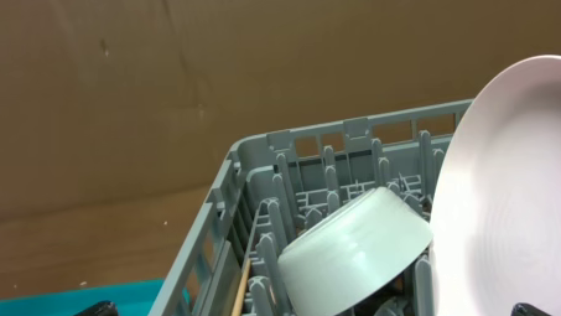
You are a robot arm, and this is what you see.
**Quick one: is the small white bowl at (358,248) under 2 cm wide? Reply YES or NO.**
NO

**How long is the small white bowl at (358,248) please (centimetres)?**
9.8

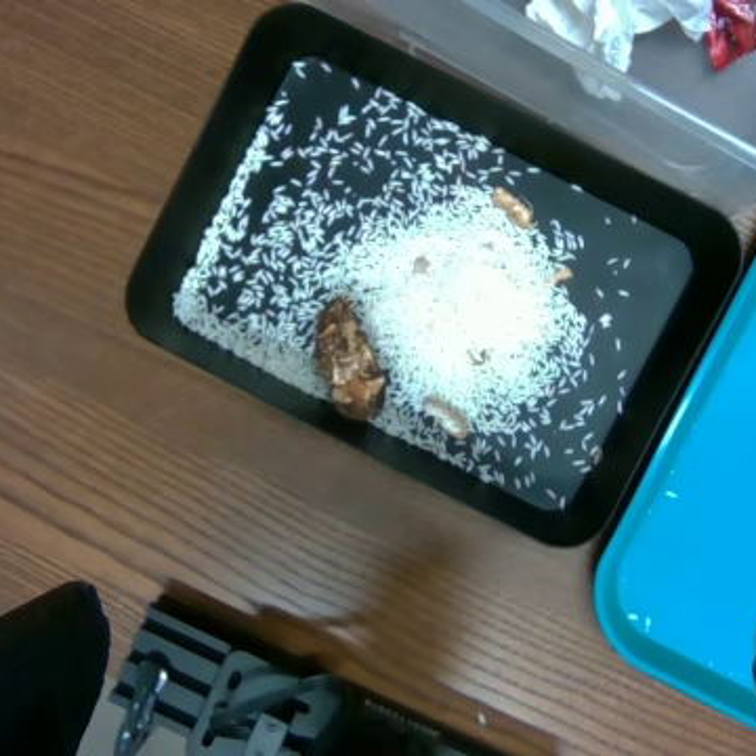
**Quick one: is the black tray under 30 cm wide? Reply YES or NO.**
YES

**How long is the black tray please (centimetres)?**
28.4

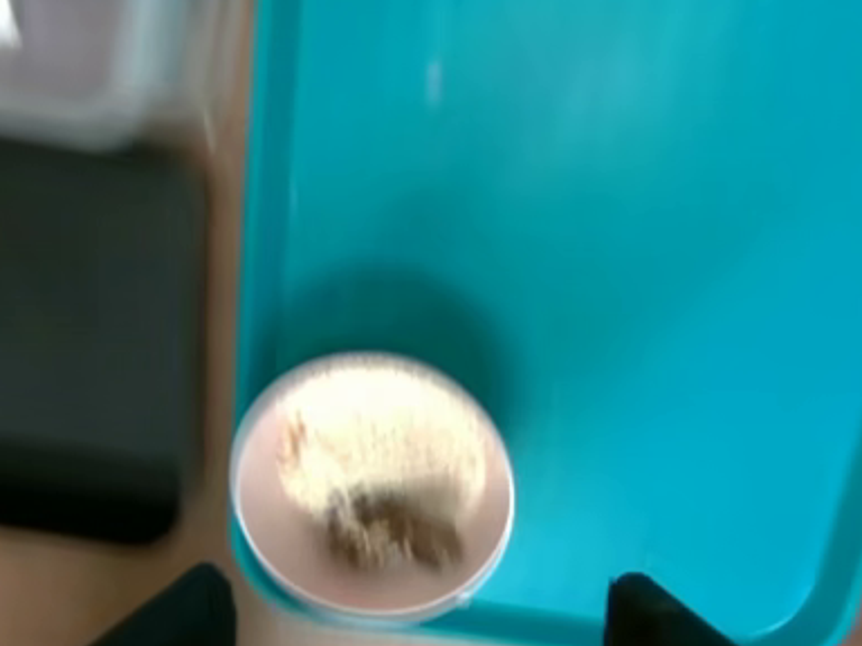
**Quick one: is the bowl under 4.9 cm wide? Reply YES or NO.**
NO

